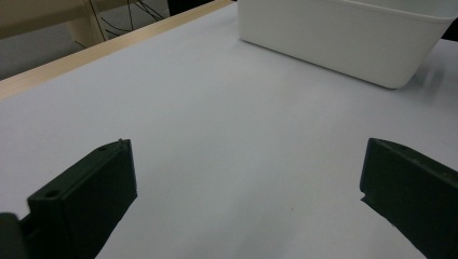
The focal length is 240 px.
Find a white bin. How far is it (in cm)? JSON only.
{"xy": [347, 37], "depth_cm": 30.0}
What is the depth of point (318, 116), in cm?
28.0
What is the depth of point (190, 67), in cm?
35.4
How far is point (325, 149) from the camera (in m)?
0.243
